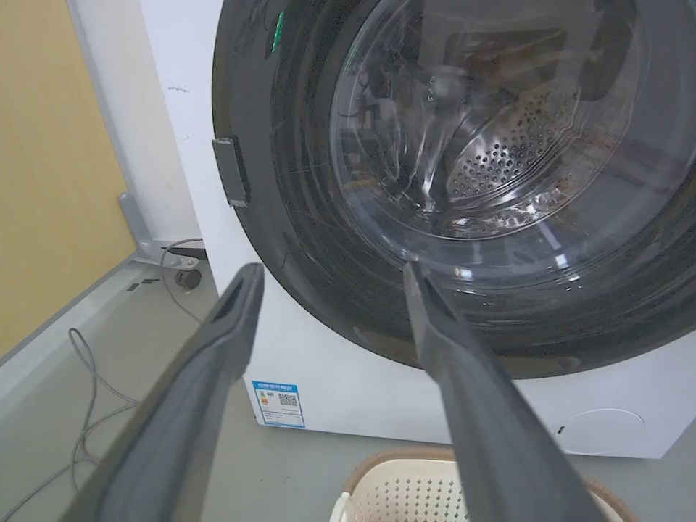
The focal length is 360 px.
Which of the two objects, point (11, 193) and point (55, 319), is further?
point (55, 319)

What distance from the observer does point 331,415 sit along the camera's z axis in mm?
534

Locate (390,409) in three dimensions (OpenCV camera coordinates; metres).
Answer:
(0.059, 0.211, 0.504)

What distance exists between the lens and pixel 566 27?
0.886 feet

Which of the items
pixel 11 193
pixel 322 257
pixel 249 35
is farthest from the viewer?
pixel 11 193

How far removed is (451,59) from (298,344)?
0.360 meters

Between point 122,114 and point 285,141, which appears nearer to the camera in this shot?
point 285,141

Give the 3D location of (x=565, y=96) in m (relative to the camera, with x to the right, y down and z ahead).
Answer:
(0.195, -0.148, 0.311)

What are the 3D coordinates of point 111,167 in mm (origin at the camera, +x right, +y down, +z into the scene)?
(-620, -244, 893)

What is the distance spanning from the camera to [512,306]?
36.5 cm

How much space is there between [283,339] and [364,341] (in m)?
0.123

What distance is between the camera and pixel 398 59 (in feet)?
0.981

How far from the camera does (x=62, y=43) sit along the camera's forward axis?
0.727 m

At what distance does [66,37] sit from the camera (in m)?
0.731

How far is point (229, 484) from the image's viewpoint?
0.534 m

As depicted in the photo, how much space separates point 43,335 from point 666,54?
1.112 metres

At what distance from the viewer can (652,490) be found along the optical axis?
486 mm

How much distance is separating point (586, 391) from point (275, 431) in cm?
46.9

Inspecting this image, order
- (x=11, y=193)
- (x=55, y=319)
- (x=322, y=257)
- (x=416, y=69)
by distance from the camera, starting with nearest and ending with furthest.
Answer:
1. (x=416, y=69)
2. (x=322, y=257)
3. (x=11, y=193)
4. (x=55, y=319)

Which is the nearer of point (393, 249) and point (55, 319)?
point (393, 249)

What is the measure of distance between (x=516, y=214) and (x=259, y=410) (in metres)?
0.465

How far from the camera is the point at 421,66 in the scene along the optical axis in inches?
11.95

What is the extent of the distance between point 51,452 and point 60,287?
0.370 meters
